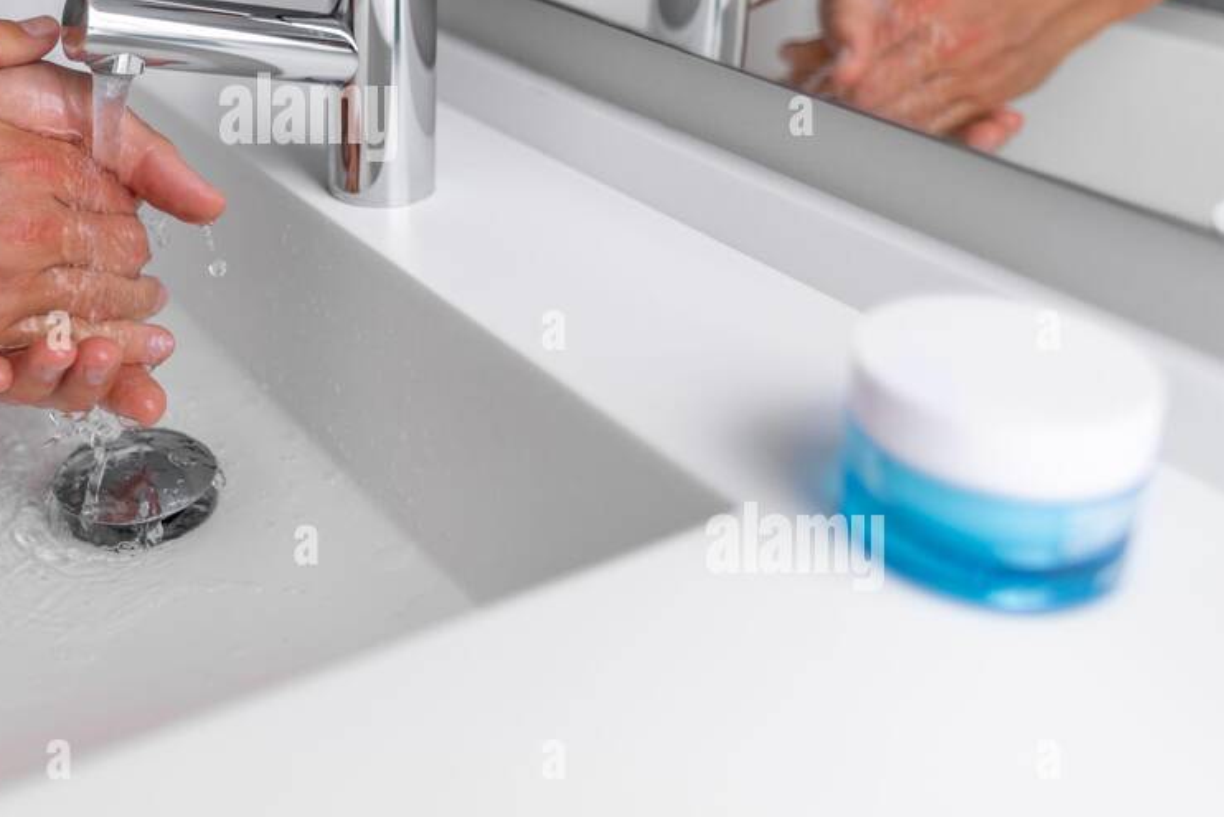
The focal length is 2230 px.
Can u tell how long the white jar lid at (1007, 396) is
That's around 8.0 cm.
How much distance separates the camera from the metal drain cover at (137, 489)?
Maybe 79.3 cm.
How long is the metal drain cover at (137, 489) from one end to the other?
Estimated 6.1 cm.
